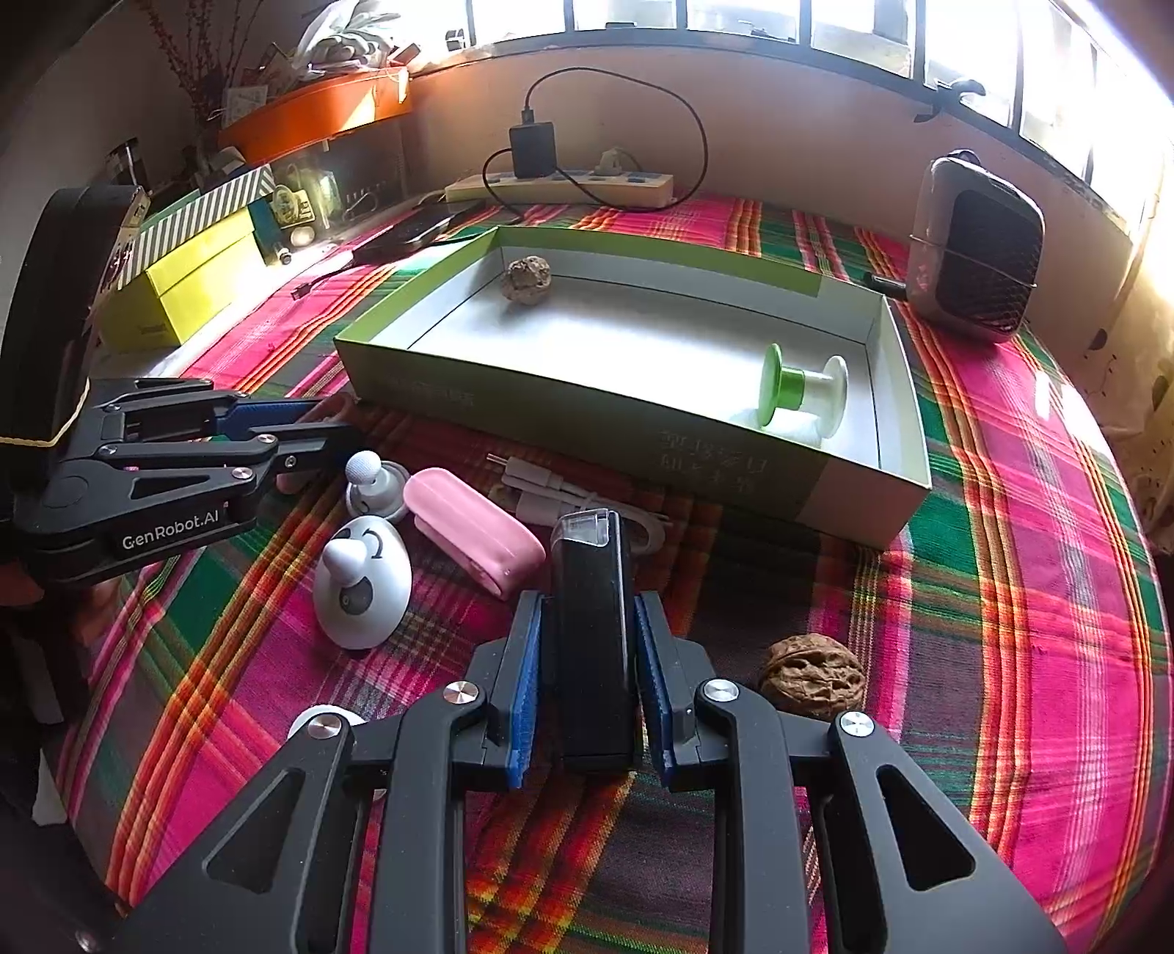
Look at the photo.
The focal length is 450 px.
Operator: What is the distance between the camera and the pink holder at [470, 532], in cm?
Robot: 12.5 cm.
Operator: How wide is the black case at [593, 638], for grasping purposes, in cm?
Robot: 1.9 cm.
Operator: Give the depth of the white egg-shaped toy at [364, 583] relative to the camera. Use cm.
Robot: 11.6 cm.
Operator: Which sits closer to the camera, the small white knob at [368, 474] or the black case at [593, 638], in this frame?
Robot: The black case.
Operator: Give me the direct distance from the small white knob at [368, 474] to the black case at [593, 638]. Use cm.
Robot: 8.6 cm.
